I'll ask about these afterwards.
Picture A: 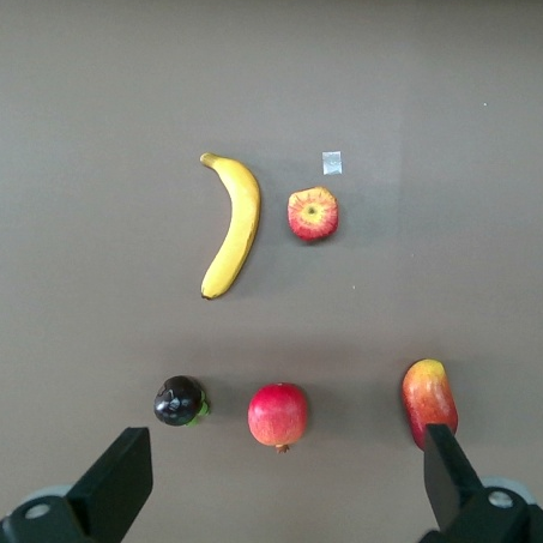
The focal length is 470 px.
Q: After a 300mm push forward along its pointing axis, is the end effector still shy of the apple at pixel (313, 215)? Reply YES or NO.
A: YES
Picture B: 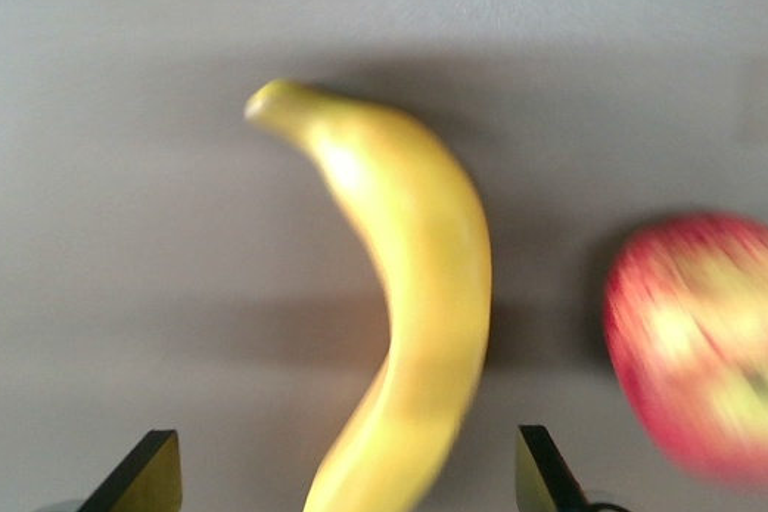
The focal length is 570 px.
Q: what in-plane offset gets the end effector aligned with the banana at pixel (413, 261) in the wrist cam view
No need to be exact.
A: 18mm right and 49mm up
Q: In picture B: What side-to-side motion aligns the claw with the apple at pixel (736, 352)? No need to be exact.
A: 102mm right
